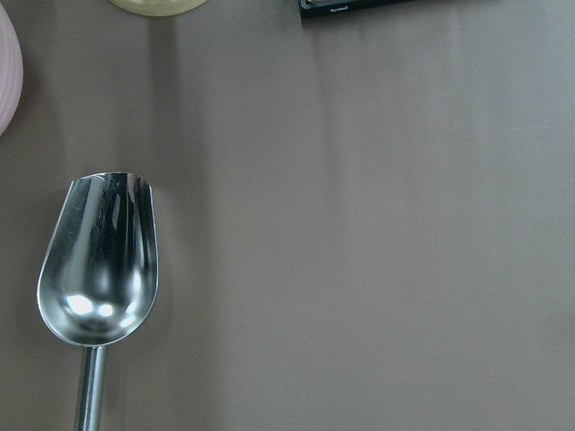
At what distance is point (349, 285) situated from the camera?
0.37 meters

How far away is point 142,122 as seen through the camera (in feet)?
1.23

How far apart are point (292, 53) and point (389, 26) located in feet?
0.30

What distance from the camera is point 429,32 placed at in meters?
0.37

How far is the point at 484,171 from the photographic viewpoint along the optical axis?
374mm

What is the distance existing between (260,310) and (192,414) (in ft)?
0.37

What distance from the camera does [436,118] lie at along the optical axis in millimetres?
374

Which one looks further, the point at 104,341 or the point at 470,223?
the point at 470,223

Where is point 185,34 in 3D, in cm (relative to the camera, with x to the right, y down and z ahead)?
(-9.3, -16.2, 37.4)

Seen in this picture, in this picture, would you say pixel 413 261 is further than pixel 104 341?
Yes

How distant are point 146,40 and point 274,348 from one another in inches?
11.83

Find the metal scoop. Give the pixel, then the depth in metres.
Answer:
(100, 260), 0.342 metres

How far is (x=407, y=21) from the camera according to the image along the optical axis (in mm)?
374

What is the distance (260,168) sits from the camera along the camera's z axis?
0.37m

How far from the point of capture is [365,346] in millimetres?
374

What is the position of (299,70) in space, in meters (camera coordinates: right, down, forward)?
(0.010, -0.129, 0.374)

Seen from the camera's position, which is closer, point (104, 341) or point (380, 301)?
point (104, 341)

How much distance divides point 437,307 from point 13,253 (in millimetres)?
385
